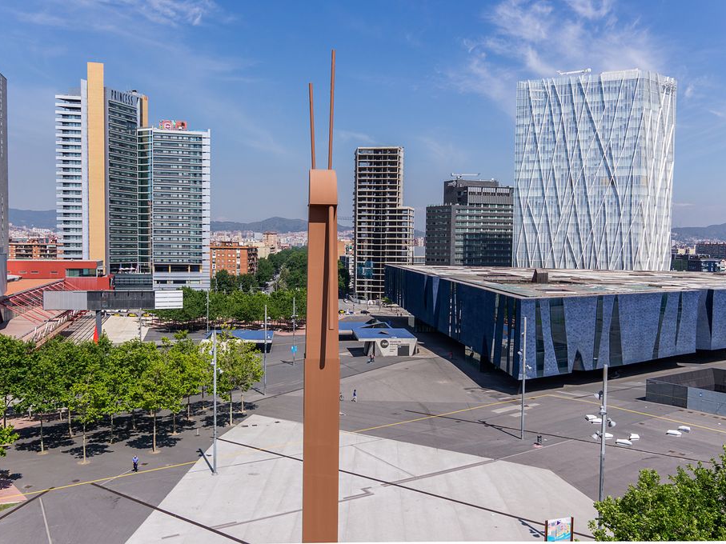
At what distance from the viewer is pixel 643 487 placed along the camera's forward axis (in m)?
20.8

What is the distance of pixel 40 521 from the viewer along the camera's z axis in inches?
1144

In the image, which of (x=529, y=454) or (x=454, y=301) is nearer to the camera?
(x=529, y=454)

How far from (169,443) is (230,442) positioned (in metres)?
4.56

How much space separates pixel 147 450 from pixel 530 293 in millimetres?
41425

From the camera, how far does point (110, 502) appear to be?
3134 cm

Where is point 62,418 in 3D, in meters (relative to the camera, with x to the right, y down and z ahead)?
(-26.26, 12.78, 48.20)

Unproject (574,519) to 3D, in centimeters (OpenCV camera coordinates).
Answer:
(1156, 1357, 3085)

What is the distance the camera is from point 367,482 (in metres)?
35.0

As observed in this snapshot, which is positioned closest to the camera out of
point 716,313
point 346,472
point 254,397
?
point 346,472

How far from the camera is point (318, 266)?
17.2 metres

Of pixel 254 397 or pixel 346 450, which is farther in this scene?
pixel 254 397

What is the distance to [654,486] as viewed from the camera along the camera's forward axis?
20.9 m

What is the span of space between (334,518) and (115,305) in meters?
61.4

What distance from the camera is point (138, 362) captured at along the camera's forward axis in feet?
140

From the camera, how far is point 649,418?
166ft

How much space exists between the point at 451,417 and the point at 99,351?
104 ft

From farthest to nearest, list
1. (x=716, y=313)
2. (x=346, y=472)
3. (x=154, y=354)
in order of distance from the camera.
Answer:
(x=716, y=313), (x=154, y=354), (x=346, y=472)

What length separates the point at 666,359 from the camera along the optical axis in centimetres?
7726

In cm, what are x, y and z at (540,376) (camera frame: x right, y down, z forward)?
(1870, 1101, 5924)

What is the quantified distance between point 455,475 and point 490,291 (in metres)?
31.6

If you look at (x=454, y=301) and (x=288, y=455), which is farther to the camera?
(x=454, y=301)

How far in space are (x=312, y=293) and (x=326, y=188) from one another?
128 inches
